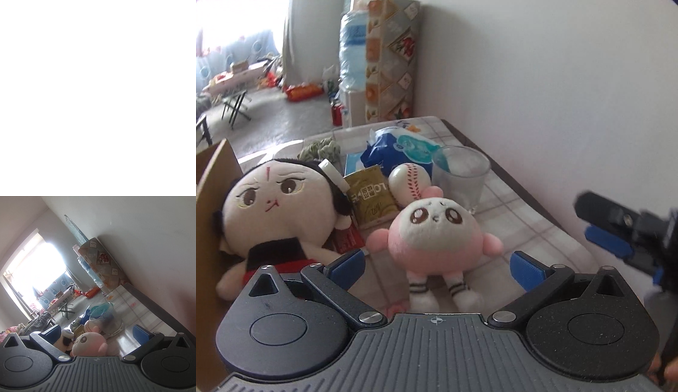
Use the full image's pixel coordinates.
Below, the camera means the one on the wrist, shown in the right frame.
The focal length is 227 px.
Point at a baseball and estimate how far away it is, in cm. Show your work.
Position in the image: (410, 183)
Endpoints: (391, 192), (426, 172)
Size in the image = sqrt((426 - 391)**2 + (192 - 172)**2) = 40 px
True size ~ 5.2 cm
Depth = focal length * true size / size in the image = 227 * 5.2 / 40 = 29.5 cm
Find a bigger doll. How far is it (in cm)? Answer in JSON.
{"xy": [280, 205], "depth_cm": 16.5}
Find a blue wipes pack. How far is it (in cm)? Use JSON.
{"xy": [398, 148], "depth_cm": 31.7}
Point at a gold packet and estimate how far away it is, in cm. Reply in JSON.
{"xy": [371, 196], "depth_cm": 26.8}
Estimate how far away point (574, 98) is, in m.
0.365
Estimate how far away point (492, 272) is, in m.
0.242
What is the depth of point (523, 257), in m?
0.115
